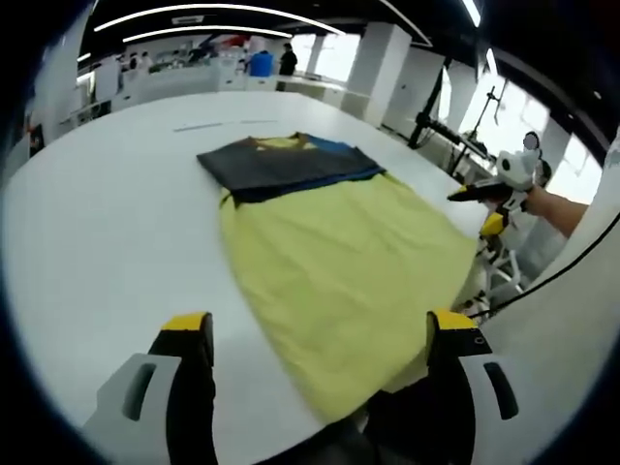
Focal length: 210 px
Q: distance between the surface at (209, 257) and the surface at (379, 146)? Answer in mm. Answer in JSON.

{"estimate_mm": 548}

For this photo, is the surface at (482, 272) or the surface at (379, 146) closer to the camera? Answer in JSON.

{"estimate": "surface at (379, 146)"}

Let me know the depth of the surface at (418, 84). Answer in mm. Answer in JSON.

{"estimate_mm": 3286}

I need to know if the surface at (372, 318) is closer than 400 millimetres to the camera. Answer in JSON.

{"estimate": true}

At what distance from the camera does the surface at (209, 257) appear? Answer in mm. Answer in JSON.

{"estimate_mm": 180}

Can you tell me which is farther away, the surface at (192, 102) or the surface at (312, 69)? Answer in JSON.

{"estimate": "surface at (312, 69)"}

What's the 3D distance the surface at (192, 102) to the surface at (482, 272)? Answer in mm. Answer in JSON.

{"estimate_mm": 2364}

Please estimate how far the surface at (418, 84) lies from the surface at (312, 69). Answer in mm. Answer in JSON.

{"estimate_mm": 2840}

